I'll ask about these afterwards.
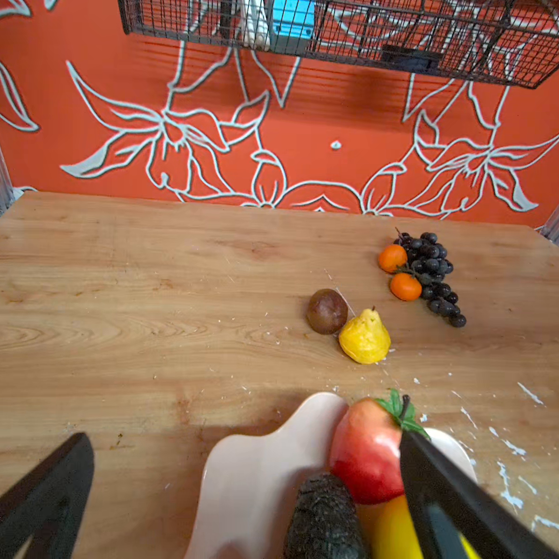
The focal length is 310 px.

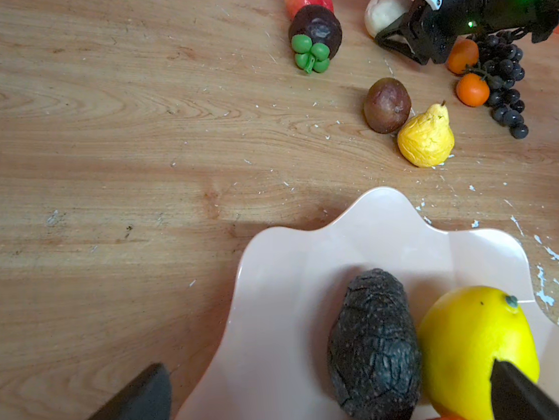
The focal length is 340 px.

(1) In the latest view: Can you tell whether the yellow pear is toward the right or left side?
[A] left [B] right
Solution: [B]
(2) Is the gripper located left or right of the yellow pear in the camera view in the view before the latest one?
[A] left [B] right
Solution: [A]
